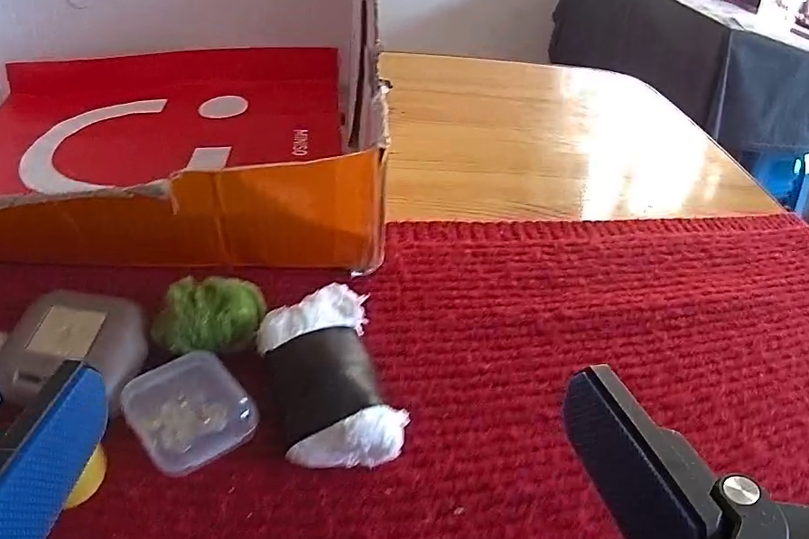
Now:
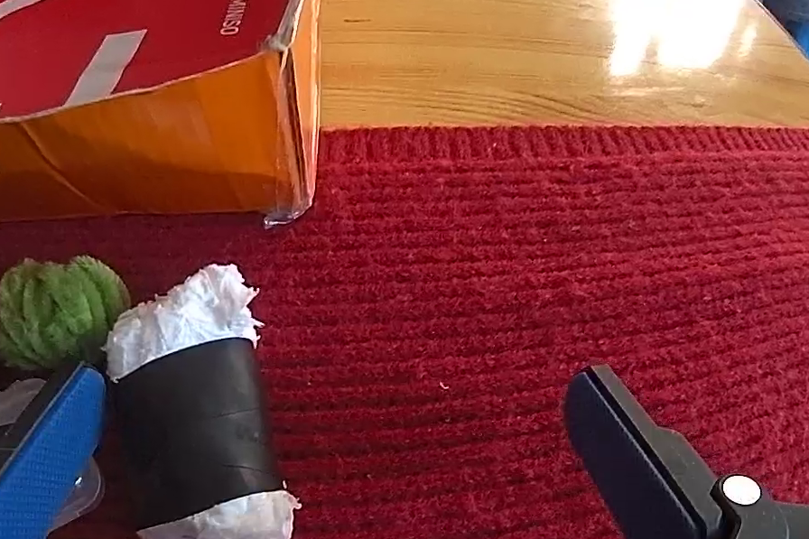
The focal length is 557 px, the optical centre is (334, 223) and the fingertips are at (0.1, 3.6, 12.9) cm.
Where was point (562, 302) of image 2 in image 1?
[556, 320]
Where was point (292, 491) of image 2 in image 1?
[402, 411]
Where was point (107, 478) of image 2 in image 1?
[261, 416]
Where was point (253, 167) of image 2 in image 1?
[353, 228]
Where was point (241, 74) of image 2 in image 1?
[357, 161]
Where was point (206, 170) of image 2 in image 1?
[323, 226]
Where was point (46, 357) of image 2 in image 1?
[205, 341]
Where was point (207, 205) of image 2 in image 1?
[307, 260]
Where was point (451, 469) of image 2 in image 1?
[498, 413]
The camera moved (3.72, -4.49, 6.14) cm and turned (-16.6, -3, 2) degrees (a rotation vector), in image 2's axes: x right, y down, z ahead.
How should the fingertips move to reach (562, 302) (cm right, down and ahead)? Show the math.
Same point in image 1: (556, 320)
Lens distortion: large, but it mostly cancels out here
With the camera's turn undone = (556, 320) rotated by (16.6, 3, -2) degrees = (590, 149)
Parallax in y = 149 - 302 = -153 px
Pixels from centre = 149 - 223 = -74 px
Depth = (focal length * move down - pixels from centre * move ahead) / parallax = (557 * (-4.49) - (-74) * 6.14) / (-153) = (-2500.93 - (-454.36)) / (-153) = -2046.57 / (-153) = 13.4 cm
Right of the camera ~ 5.9 cm
Down from the camera ~ 2.0 cm
From the fingertips = (right, down, depth) - fingertips = (5.9, 2.0, 13.4) - (0.1, 3.6, 12.9) = (5.8, -1.6, 0.5) cm
Between the fingers? no
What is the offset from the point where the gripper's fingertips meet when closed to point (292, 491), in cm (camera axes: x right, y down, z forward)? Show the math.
Same point in image 1: (402, 411)
Lens distortion: large, but it mostly cancels out here
With the camera's turn undone = (402, 411) rotated by (16.6, 3, -2) degrees = (431, 241)
Parallax in y = 241 - 491 = -250 px
Pixels from centre = 241 - 223 = 18 px
Depth = (focal length * move down - pixels from centre * move ahead) / parallax = (557 * (-4.49) - 18 * 6.14) / (-250) = (-2500.93 - 110.52) / (-250) = -2611.45 / (-250) = 10.4 cm
Right of the camera ~ -0.9 cm
Down from the camera ~ 5.5 cm
From the fingertips = (right, down, depth) - fingertips = (-0.9, 5.5, 10.4) - (0.1, 3.6, 12.9) = (-1.0, 1.9, -2.5) cm
Between the fingers? maybe
